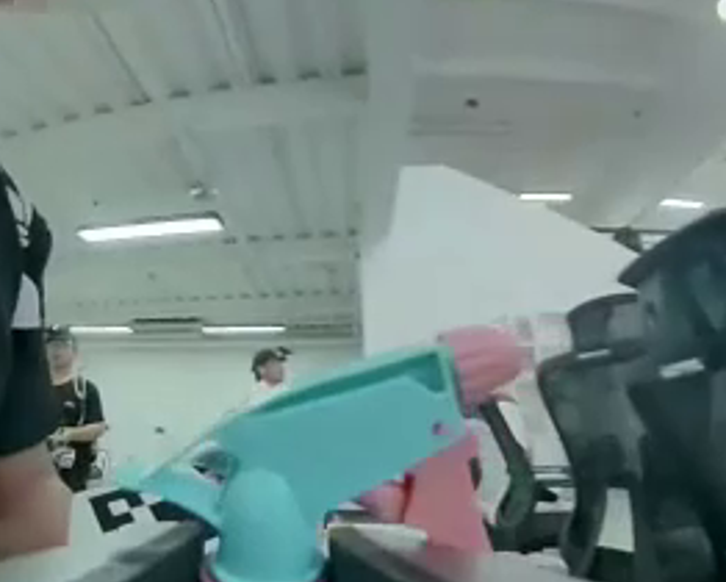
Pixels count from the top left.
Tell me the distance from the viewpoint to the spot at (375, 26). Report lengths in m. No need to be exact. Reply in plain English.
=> The camera is separated from the spot at (375, 26) by 1.6 meters.
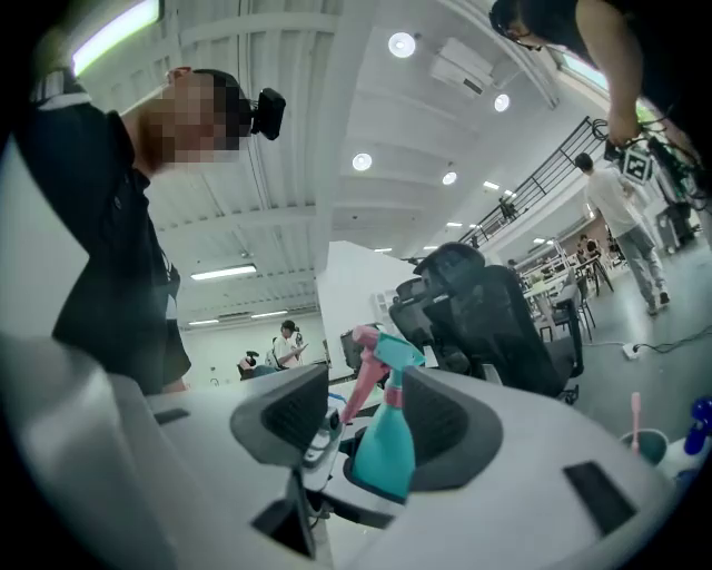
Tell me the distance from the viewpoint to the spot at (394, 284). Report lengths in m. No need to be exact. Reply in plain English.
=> The camera is separated from the spot at (394, 284) by 4.4 meters.
